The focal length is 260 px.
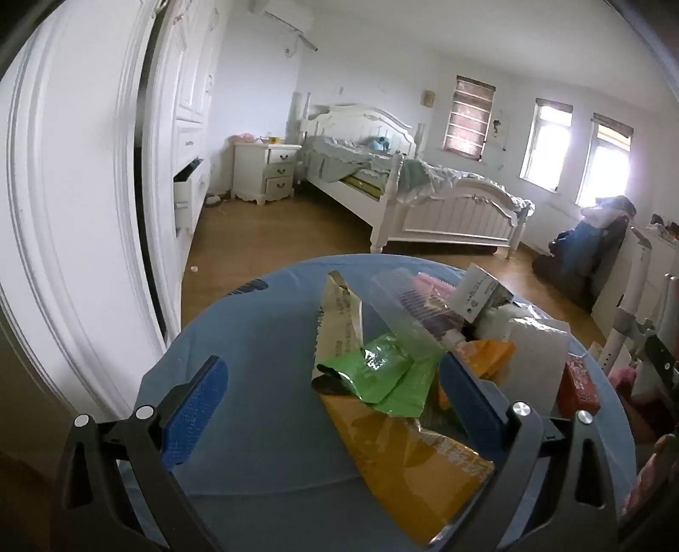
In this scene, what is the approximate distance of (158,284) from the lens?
2.135ft

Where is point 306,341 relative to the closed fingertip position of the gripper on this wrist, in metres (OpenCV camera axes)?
(-0.024, 0.018, 0.098)

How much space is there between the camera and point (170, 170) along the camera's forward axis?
2.435 feet

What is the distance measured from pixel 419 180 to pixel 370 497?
1.64 meters

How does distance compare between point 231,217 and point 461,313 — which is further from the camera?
point 231,217

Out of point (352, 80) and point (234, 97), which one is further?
point (352, 80)

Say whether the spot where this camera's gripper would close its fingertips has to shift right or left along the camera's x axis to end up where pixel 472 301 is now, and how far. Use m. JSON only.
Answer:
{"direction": "right", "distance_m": 0.129}

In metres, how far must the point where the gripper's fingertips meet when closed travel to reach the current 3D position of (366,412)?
0.05

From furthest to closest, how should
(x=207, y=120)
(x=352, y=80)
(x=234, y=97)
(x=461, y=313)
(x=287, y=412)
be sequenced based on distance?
(x=352, y=80)
(x=234, y=97)
(x=207, y=120)
(x=461, y=313)
(x=287, y=412)

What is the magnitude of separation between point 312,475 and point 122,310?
55.0 centimetres

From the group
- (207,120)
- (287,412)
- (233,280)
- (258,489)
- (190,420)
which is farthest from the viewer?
(207,120)

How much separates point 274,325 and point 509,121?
459.6 cm

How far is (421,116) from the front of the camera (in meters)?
3.36

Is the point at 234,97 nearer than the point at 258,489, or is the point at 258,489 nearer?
the point at 258,489

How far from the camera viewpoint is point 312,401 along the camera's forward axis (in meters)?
0.17

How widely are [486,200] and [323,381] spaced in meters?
2.27

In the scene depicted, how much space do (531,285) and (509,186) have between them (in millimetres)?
2092

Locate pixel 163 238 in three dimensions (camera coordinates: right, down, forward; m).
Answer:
(-0.546, -0.138, 0.700)

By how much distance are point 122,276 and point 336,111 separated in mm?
3349

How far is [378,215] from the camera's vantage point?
1.58 meters

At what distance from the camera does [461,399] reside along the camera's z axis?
0.09 meters

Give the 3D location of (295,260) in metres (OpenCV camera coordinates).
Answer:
(-0.241, -0.137, 1.606)

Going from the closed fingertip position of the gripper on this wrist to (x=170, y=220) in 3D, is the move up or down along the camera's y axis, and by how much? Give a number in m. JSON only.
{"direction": "up", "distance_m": 0.266}

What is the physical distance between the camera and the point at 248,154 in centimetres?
223.7

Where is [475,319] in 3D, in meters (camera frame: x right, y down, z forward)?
(0.132, 0.035, 0.217)

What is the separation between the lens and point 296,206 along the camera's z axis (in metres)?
2.54

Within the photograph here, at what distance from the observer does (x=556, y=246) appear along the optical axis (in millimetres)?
2093
